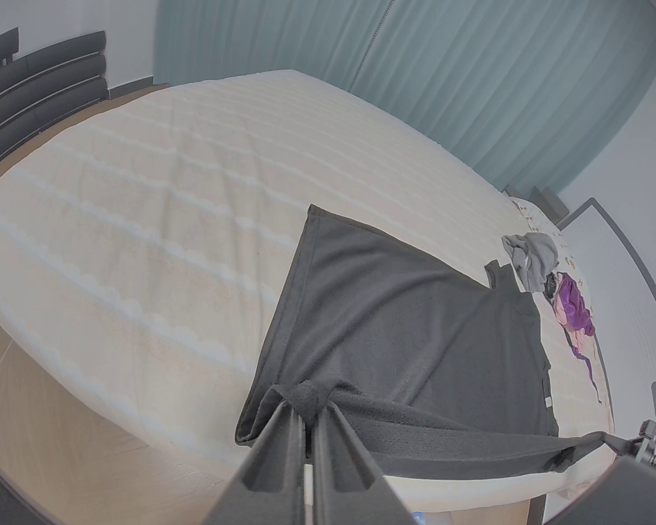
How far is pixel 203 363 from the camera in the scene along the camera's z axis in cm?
16.4

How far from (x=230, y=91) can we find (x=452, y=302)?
0.761m

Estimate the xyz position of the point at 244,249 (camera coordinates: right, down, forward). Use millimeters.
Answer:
(-93, -16, 247)

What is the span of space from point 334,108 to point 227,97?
15.53 inches

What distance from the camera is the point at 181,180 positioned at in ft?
0.888

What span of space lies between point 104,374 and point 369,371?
24.3cm

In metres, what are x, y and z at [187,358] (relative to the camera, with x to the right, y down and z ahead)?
(-0.117, 0.079, 0.160)

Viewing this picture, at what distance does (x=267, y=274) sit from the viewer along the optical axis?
0.791 ft

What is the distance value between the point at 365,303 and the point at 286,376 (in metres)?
0.126

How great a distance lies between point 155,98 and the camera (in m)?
0.397

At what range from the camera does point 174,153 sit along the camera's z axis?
29.8cm

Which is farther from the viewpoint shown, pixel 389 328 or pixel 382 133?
pixel 382 133

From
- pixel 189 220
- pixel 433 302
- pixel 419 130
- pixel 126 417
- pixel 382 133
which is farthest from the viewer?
pixel 419 130

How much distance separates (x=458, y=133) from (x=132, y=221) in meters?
1.800

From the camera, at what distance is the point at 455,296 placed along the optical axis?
350 millimetres

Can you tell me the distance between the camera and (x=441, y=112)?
4.243 ft

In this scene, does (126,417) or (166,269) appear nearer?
(126,417)

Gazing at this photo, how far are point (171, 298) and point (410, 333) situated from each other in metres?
0.265

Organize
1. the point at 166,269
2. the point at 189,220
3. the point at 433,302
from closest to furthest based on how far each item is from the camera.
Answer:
the point at 166,269 → the point at 189,220 → the point at 433,302

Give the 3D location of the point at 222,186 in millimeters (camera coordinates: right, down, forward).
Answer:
(-143, -107, 292)

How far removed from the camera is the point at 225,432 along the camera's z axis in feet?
0.463

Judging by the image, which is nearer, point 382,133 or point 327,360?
point 327,360

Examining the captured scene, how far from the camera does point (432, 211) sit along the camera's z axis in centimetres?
51.4
